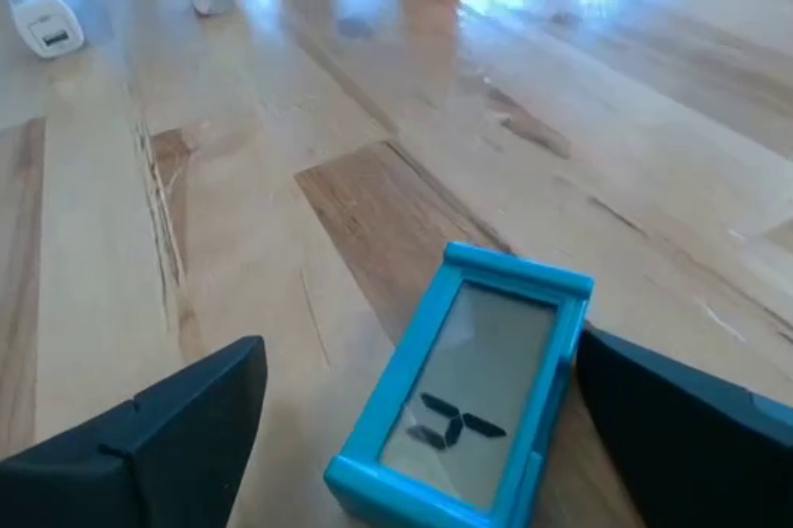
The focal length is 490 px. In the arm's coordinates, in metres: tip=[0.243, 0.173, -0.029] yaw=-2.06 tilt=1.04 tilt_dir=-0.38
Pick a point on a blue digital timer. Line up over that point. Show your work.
Blue digital timer: at (476, 392)
Where the gripper would land: (434, 352)
Error right in the image ≈ 0.009 m
Error up in the image ≈ -0.015 m
Image right, in the arm's axes = (cos(yaw), sin(yaw)) = (cos(-2.06), sin(-2.06)) = (-0.470, -0.883)
Image up, in the arm's axes = (-sin(yaw), cos(yaw)) = (0.883, -0.470)
Move = error right × image right + error up × image up = 0.009 × (-0.470, -0.883) + (-0.015) × (0.883, -0.470) = (-0.017, -0.001) m
Target = tip + move = (0.243, 0.173) + (-0.017, -0.001) = (0.226, 0.172) m
Length of the move = √((-0.017)² + (-0.001)²) = 0.017 m
Lined up before moving (within 0.02 m)? 0.017 < 0.02, so yes
